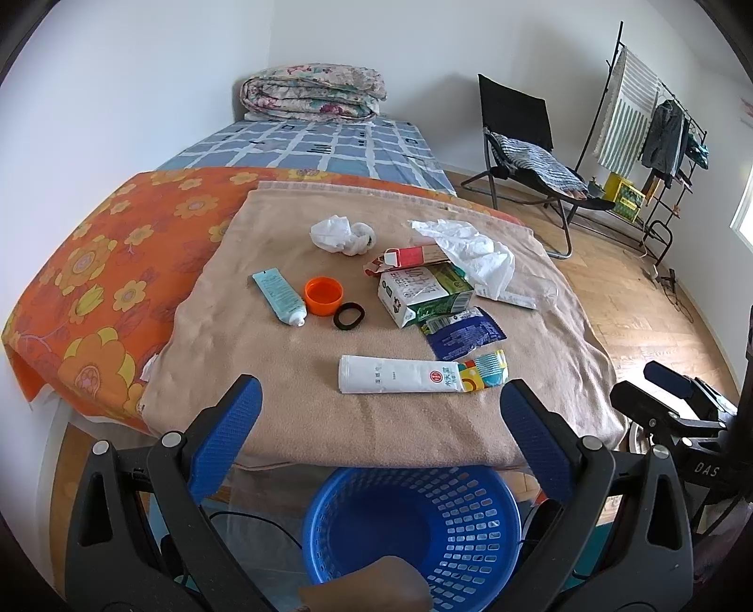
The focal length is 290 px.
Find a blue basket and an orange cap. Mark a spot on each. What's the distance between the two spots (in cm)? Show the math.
Blue basket: at (453, 521), depth: about 36.4 cm
Orange cap: at (323, 292), depth: about 36.3 cm
Gap across the image: about 42.7 cm
Depth gap = 36.4 - 36.3 = 0.1 cm
Distance = sqrt(gap across the image^2 + depth gap^2) = sqrt(42.7^2 + 0.1^2) = 42.7 cm
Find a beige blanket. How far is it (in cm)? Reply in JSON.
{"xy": [228, 332], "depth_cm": 30.3}
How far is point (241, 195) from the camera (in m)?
0.550
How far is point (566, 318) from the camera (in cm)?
44.9
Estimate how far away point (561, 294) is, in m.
0.495
